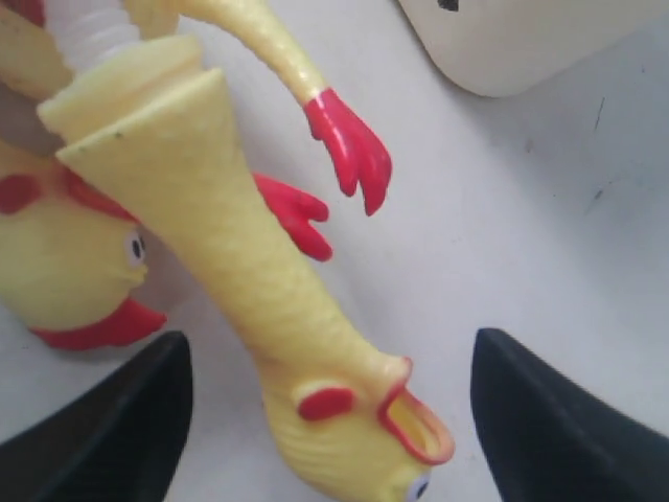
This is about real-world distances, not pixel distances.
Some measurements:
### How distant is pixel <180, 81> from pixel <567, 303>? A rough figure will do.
267 millimetres

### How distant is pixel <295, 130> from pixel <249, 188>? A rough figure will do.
139 millimetres

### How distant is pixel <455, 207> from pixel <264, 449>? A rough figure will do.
157 millimetres

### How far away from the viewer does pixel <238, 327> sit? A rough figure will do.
133 millimetres

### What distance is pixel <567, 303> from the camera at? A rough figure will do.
301 millimetres

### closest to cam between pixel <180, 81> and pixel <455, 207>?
pixel <180, 81>

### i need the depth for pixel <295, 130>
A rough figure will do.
260 millimetres

